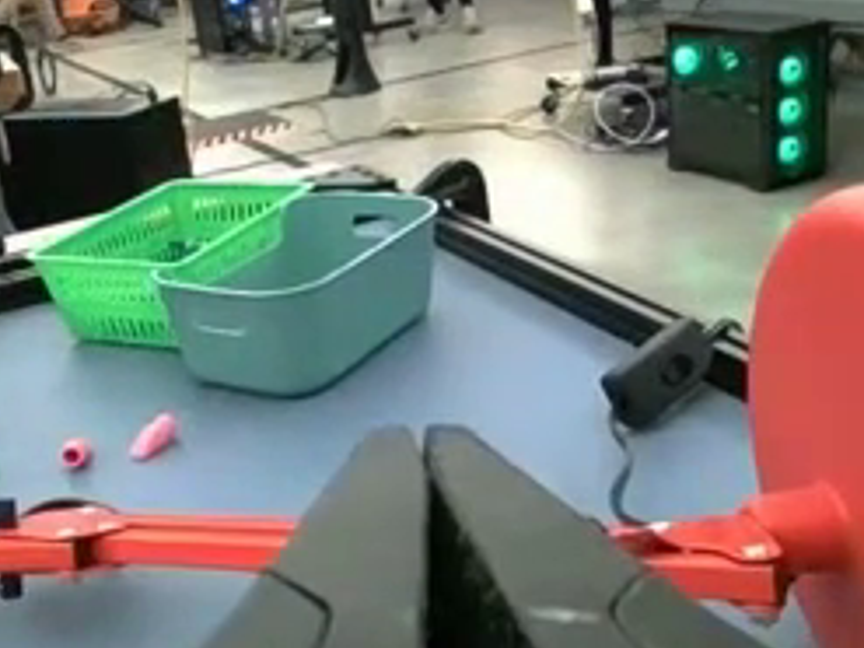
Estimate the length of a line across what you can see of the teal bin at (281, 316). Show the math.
True size ~ 14.4 cm
Opposite edges: (187, 360), (430, 228)
Size in the image = sqrt((430 - 187)**2 + (360 - 228)**2) = 277 px
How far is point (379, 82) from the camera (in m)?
5.219
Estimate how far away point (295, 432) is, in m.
0.522
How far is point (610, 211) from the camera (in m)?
3.406
